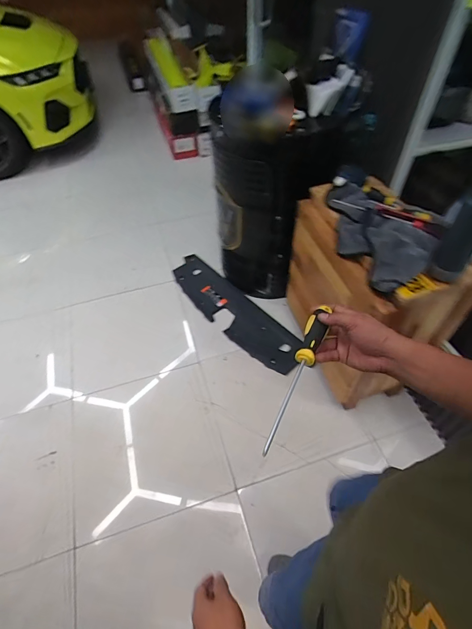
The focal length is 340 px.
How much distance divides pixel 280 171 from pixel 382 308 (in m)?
0.724

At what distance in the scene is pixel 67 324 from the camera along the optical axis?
6.525ft

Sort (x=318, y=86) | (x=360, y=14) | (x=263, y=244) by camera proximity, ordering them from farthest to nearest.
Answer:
(x=263, y=244)
(x=318, y=86)
(x=360, y=14)

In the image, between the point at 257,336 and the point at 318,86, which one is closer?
the point at 318,86

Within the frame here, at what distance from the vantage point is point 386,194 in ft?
3.853

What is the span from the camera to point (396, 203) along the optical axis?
1.118 metres

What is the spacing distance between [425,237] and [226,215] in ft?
3.021

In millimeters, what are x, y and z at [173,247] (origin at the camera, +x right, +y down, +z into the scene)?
(-415, -445, 2258)

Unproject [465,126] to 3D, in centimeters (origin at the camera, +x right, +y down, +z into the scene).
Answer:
(101.7, -83.3, 150.9)

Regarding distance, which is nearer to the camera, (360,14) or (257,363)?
(360,14)

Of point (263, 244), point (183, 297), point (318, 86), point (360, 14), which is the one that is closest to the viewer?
point (360, 14)

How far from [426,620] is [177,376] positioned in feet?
4.718

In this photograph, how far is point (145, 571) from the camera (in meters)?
1.168

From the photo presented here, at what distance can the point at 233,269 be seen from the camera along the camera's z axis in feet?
6.207

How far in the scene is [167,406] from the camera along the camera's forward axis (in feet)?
4.984

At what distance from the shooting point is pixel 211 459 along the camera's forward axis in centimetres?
143.3

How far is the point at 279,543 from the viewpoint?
1.211 m

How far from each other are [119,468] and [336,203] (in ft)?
4.546

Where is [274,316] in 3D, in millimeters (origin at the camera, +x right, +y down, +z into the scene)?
(212, 11, 1874)

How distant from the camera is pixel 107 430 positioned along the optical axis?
155.2 centimetres

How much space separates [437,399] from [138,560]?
1.192m

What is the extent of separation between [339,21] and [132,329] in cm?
170.9
